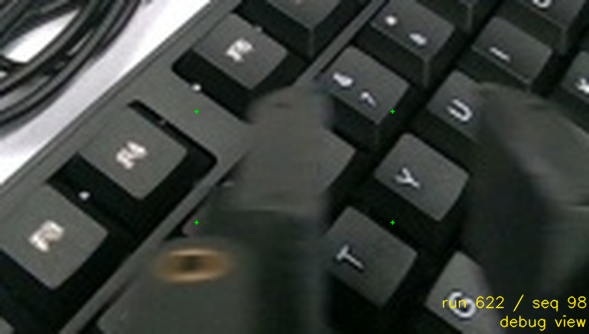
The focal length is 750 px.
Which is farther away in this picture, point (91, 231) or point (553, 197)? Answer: point (91, 231)
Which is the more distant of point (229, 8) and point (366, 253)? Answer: point (229, 8)
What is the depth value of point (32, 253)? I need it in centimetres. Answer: 11.8
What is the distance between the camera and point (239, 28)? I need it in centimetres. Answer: 14.3
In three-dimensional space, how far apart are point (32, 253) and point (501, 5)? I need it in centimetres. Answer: 10.8
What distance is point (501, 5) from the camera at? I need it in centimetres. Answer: 16.2
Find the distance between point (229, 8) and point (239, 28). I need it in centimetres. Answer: 0.9
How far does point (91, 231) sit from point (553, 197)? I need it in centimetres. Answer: 7.3
